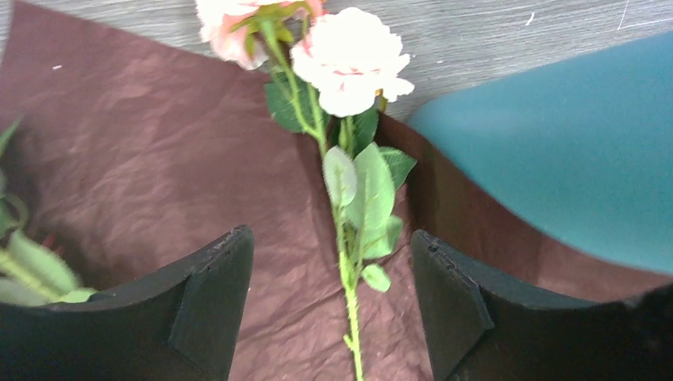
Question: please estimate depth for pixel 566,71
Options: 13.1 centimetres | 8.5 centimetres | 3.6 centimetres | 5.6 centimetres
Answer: 13.1 centimetres

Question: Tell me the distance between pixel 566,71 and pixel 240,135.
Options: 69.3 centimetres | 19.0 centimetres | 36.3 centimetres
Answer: 19.0 centimetres

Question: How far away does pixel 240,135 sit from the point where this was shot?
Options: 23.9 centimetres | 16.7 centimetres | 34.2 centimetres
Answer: 23.9 centimetres

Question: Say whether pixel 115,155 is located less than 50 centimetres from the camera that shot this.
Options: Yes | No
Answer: Yes

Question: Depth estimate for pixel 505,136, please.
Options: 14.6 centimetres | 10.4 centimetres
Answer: 14.6 centimetres

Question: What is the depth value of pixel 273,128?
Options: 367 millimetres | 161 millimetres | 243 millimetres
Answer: 243 millimetres

